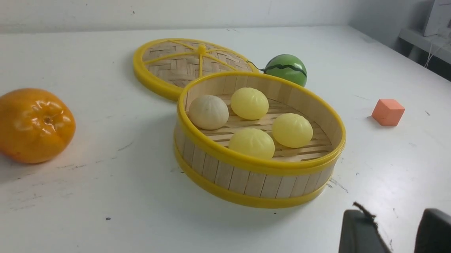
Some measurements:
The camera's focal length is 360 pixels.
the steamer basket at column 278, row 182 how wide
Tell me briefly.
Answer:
Best guess: 0.189 m.
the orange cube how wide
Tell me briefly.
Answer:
Best guess: 0.046 m.
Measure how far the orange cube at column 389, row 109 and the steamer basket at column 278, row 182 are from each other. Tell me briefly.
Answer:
Around 0.314 m, point to point.
